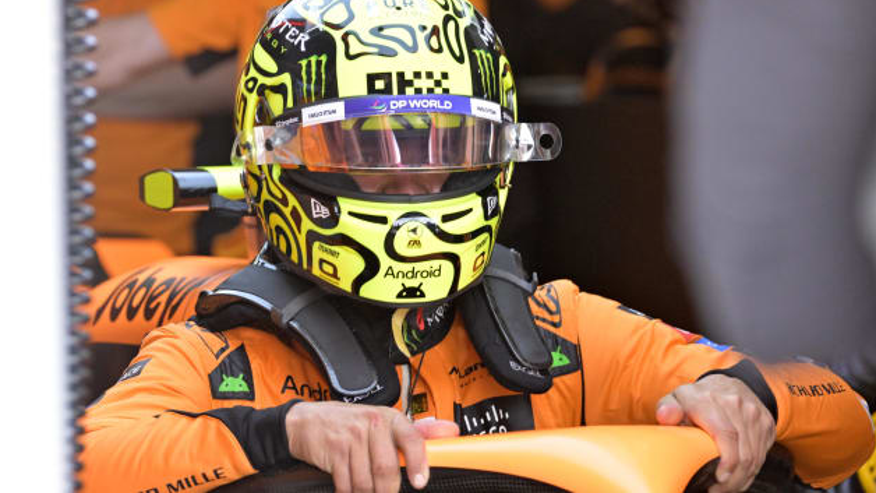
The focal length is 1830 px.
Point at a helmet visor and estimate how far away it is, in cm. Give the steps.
Location: (401, 137)
Opposite edges: (242, 140), (557, 134)
Span in the image = √((557 − 242)² + (140 − 134)²) = 315 px
Physical span ≈ 26.5 cm
Depth = focal length × physical span ÷ span in the image = 1830 × 26.5 ÷ 315 = 154.0 cm
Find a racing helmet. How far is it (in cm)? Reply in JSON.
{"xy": [381, 137], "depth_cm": 152.4}
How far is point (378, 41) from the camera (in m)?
1.543
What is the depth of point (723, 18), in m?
0.959
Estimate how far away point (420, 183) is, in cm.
154.9
